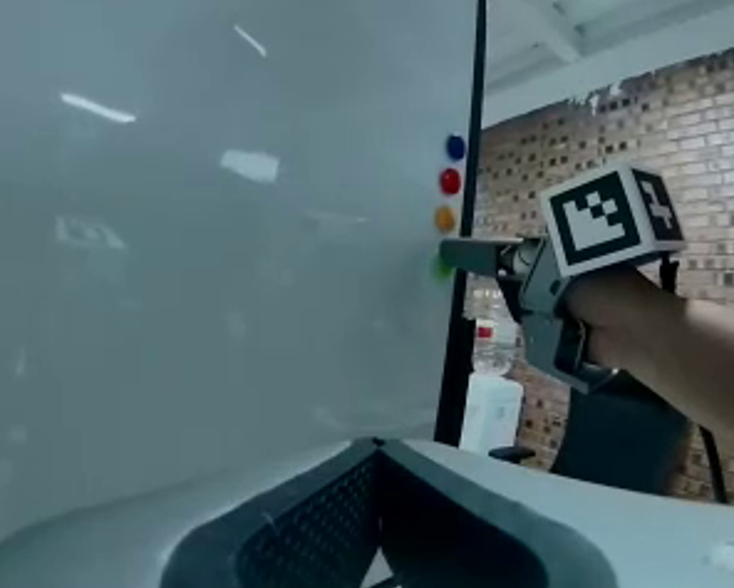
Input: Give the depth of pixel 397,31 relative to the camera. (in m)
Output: 0.33 m.
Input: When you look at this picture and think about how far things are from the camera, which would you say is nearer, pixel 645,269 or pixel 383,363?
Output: Pixel 383,363.
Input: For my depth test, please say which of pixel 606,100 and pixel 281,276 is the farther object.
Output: Pixel 606,100.
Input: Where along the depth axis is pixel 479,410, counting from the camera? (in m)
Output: 1.75 m.
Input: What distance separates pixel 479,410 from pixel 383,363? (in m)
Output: 1.58 m.
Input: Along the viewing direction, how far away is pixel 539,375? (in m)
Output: 1.87 m.
